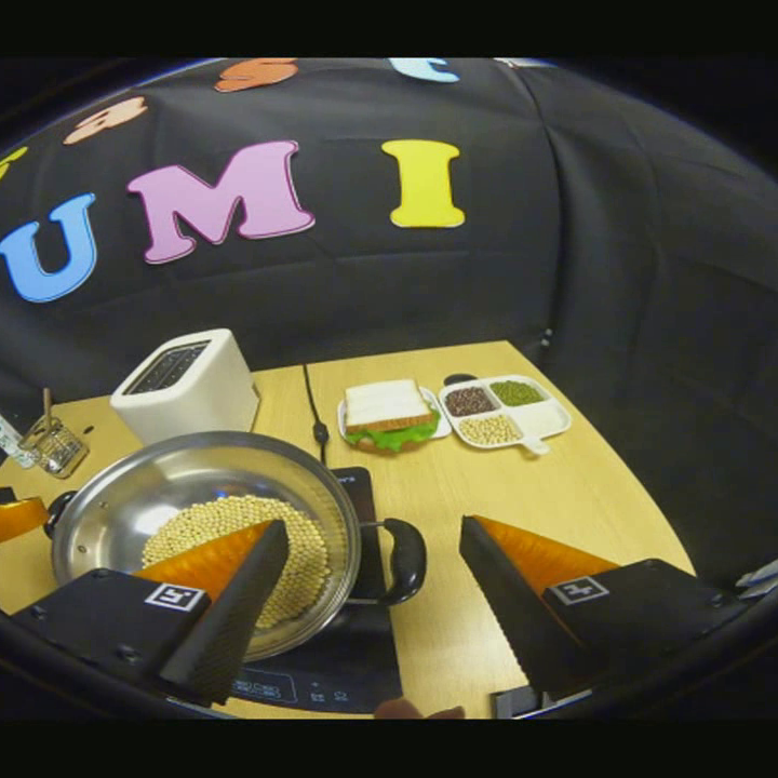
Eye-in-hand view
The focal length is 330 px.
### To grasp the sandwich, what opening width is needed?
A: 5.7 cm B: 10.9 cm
B

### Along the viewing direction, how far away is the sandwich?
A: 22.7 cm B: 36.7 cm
B

